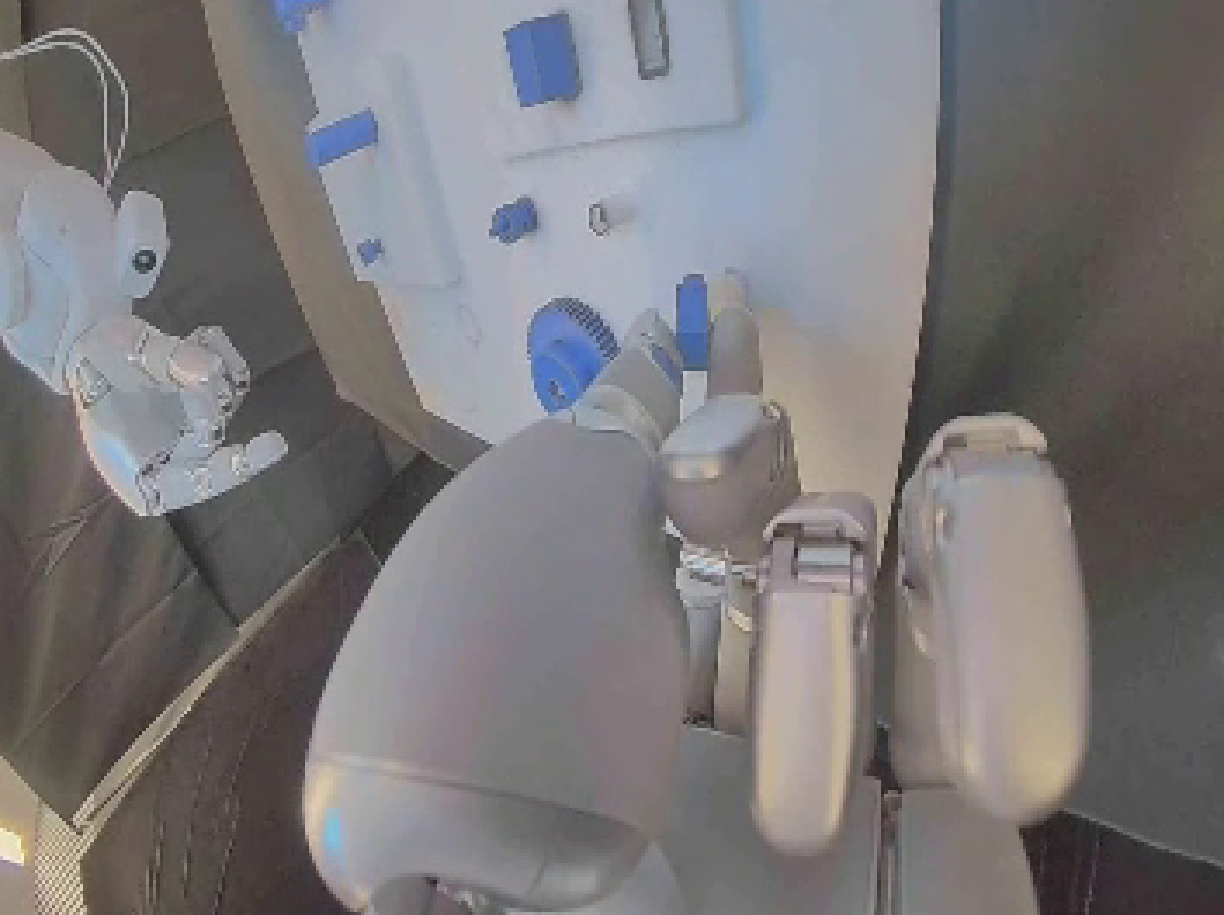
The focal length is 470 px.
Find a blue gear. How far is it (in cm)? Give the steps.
Location: (570, 344)
Edge pixels: (535, 383), (592, 314)
Span in pixels = sqrt((592 - 535)**2 + (383 - 314)**2) = 89 px
Actual span ~ 4.1 cm
Depth = focal length * actual span / span in pixels = 470 * 4.1 / 89 = 21.7 cm
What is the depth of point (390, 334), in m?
0.375
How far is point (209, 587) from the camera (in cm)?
84.3
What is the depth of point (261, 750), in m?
0.683
